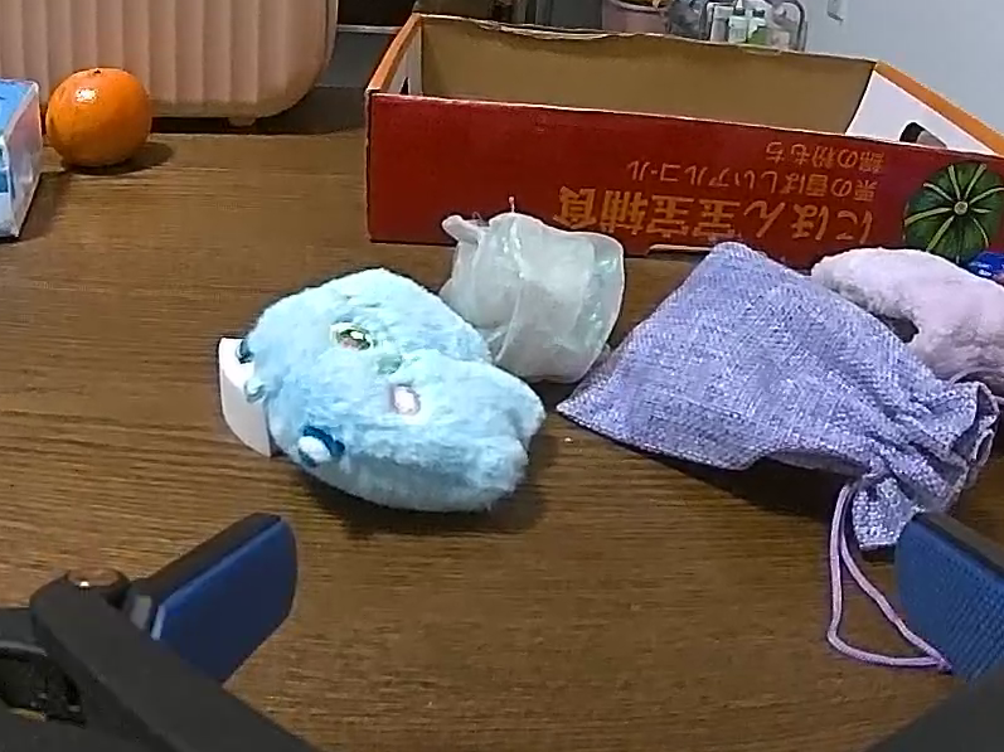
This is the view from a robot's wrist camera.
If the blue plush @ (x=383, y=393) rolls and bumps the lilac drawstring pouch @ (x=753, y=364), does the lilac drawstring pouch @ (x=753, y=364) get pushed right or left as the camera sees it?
right

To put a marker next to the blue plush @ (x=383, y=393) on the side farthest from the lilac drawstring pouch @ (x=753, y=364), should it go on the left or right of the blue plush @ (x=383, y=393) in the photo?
left

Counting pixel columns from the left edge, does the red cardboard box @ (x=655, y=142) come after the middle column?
yes

